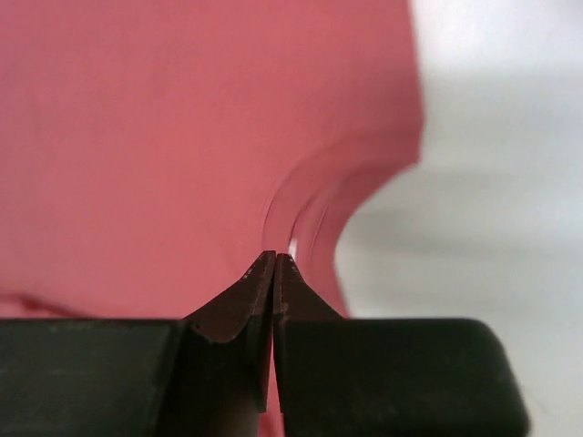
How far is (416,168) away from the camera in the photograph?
0.180 metres

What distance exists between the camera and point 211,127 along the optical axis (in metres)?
0.197

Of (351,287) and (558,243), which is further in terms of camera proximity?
(351,287)

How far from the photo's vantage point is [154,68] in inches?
7.34

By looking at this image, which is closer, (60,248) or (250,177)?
(250,177)

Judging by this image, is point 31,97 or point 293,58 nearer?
point 293,58

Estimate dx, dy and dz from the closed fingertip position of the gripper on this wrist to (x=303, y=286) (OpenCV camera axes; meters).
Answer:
(0.010, 0.002, -0.045)

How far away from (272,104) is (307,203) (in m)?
0.059

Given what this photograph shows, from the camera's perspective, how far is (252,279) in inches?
4.35

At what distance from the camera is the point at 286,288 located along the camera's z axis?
0.103 meters

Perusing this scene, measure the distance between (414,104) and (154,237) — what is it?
0.636ft

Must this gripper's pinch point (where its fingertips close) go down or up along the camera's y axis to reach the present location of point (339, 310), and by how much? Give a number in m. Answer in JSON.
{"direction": "down", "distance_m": 0.044}

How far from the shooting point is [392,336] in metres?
0.033

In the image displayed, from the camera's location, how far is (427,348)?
0.032 meters

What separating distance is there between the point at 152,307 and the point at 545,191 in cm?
29.6

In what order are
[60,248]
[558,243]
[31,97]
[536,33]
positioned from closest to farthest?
1. [536,33]
2. [558,243]
3. [31,97]
4. [60,248]

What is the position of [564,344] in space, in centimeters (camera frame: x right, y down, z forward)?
(16.2, 7.2, 20.9)

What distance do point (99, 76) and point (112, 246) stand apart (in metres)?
0.134

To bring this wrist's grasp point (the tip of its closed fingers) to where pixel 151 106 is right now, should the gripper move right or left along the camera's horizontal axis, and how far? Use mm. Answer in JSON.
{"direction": "left", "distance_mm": 73}

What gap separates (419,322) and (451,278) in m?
0.192

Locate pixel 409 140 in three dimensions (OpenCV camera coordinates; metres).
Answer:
(0.057, -0.041, 0.174)

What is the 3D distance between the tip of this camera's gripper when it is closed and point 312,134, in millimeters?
73

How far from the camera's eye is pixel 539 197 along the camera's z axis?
0.555 feet

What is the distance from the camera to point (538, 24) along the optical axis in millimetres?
134

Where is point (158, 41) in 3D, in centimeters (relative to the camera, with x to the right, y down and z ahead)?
(-6.7, -9.2, 17.7)

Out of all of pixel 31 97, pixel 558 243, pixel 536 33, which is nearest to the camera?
pixel 536 33

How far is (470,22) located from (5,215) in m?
0.360
